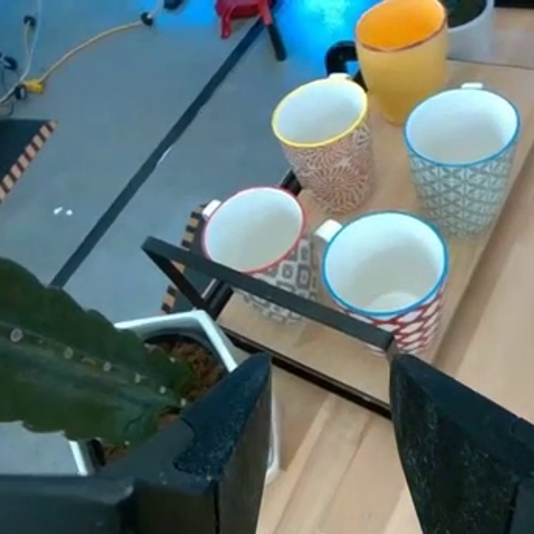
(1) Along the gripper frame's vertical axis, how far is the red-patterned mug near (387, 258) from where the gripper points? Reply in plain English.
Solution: The TCP, moving up or down in the gripper's own frame to center on the red-patterned mug near (387, 258), needs to go 5.5 cm down.
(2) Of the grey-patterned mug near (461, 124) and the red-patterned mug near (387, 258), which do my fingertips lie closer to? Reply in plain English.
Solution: Relative to the fingertips, the closer of the grey-patterned mug near (461, 124) and the red-patterned mug near (387, 258) is the red-patterned mug.
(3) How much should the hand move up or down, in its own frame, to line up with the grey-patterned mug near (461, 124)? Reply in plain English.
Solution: In the gripper frame, the vertical correction needed to align with the grey-patterned mug near (461, 124) is 3.8 cm up.
